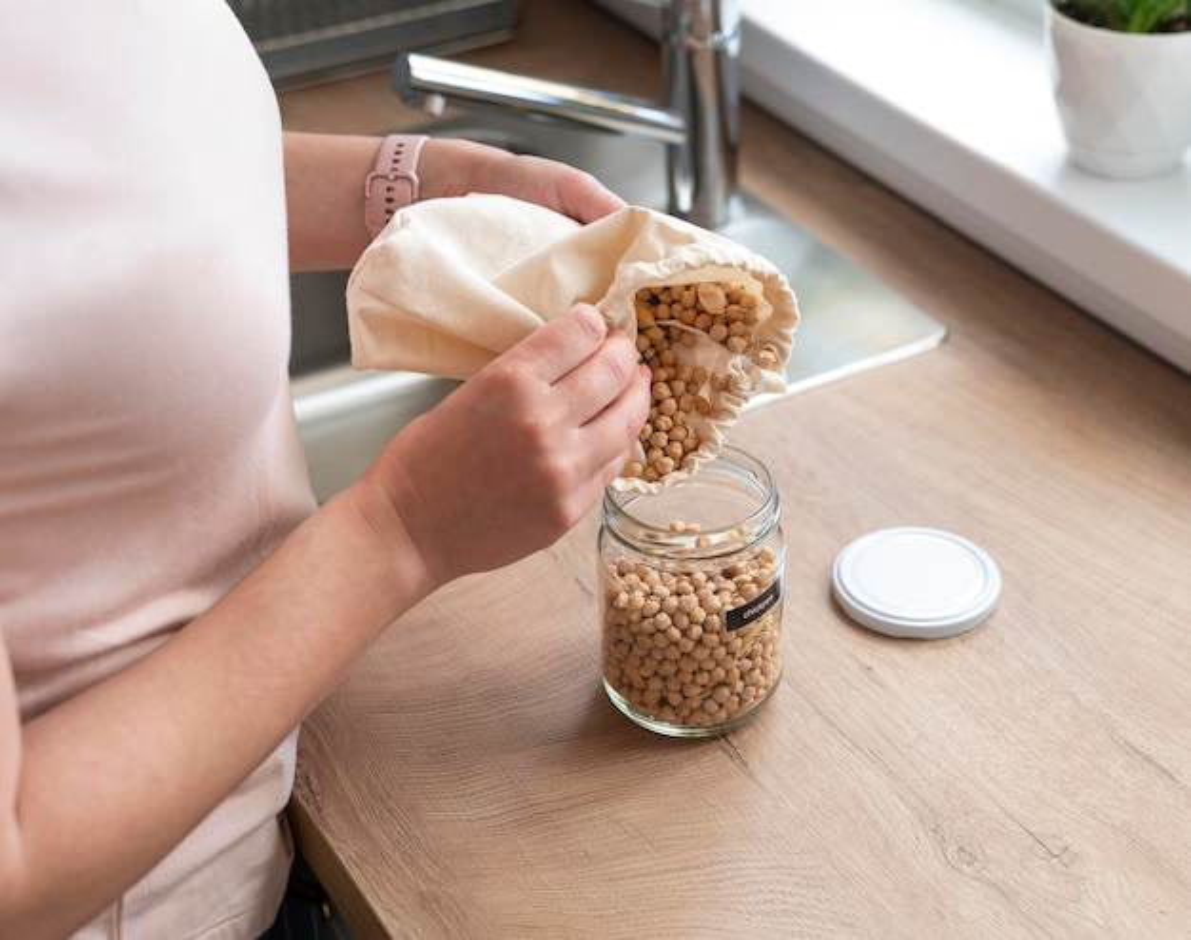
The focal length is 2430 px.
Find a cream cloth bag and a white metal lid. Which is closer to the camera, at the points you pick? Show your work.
Cream cloth bag: pixel (564, 263), depth ≈ 110.4 cm
White metal lid: pixel (916, 583), depth ≈ 124.2 cm
Comparison: 110.4 < 124.2
Closer: cream cloth bag
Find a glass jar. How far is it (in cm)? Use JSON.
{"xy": [691, 596], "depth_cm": 115.2}
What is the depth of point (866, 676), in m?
1.205
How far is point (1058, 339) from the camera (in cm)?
144.7
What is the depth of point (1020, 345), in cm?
144.4
